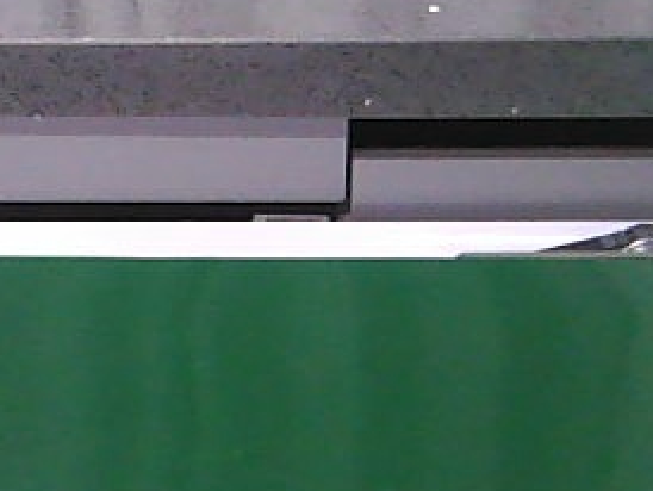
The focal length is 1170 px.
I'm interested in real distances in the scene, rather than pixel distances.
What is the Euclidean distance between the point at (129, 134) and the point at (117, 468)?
Approximately 30.7 centimetres
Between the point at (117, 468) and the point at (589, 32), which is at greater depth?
The point at (589, 32)
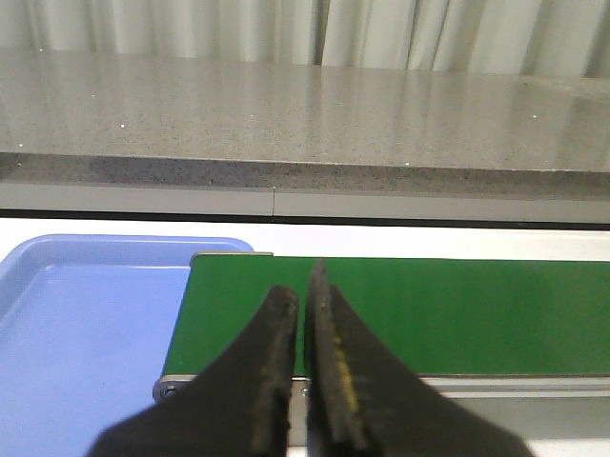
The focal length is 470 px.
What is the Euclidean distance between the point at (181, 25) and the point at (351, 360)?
Approximately 115.5 centimetres
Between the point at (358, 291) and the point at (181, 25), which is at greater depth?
The point at (181, 25)
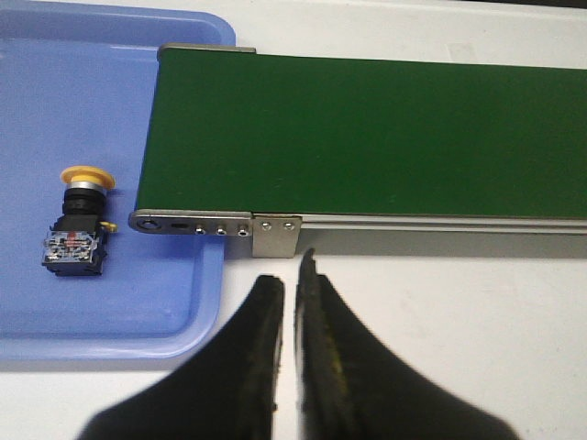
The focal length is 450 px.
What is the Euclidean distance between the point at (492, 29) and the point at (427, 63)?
Approximately 19.2 centimetres
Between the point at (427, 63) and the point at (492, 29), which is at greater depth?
The point at (492, 29)
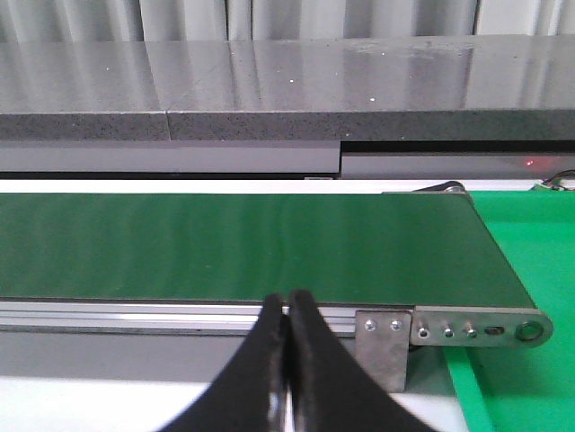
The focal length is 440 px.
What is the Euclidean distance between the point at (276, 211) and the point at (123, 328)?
Approximately 15.1 centimetres
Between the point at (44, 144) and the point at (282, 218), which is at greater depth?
The point at (44, 144)
